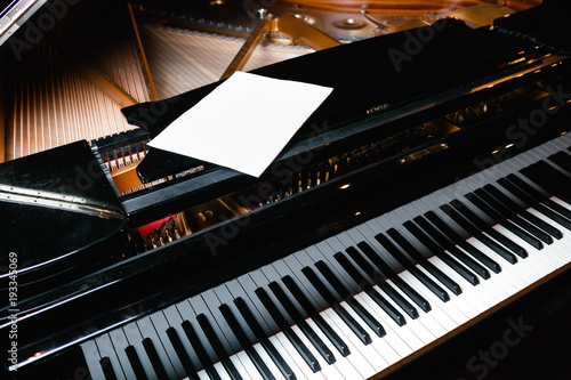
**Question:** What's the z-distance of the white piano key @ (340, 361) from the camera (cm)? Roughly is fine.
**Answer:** 59cm.

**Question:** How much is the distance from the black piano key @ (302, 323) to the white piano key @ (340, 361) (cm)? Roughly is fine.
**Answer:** 5cm.

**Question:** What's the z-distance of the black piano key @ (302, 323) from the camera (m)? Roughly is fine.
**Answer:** 0.60m.

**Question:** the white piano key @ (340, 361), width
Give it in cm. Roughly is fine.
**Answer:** 2cm.

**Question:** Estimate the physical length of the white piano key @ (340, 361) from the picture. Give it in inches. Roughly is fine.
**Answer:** 5in.

